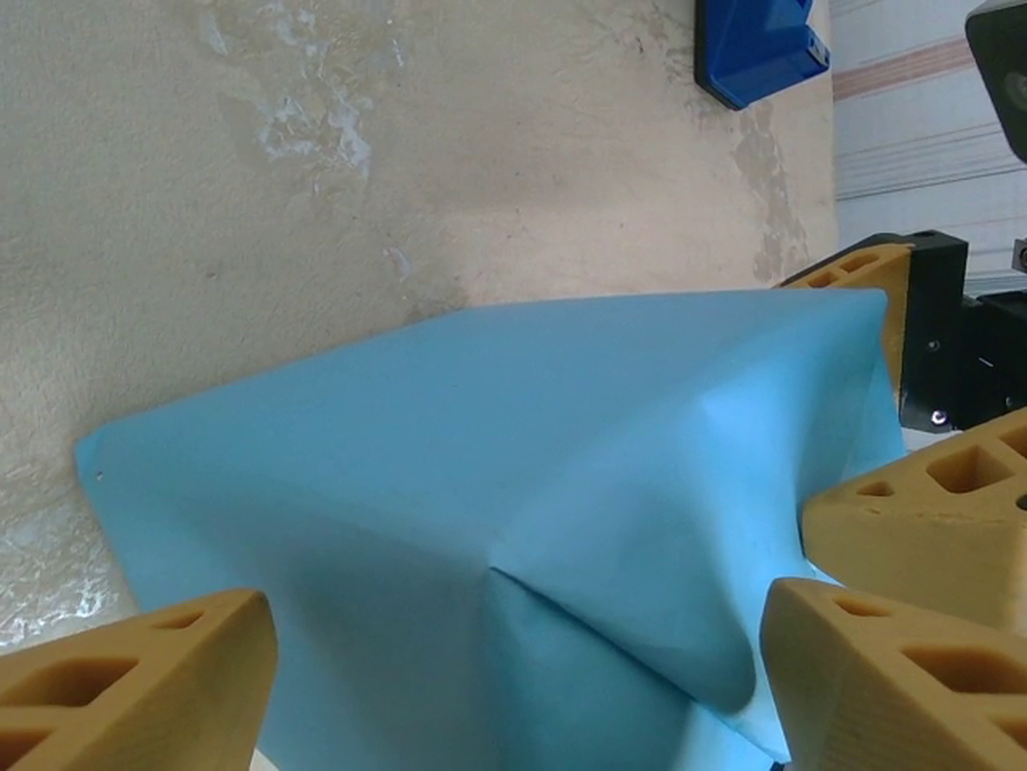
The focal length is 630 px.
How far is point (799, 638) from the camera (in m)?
0.083
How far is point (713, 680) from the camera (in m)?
0.090
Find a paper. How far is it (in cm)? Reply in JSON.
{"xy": [530, 482], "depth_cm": 8.2}
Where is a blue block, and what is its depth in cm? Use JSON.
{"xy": [759, 42], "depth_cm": 37.9}
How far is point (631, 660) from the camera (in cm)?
8.1
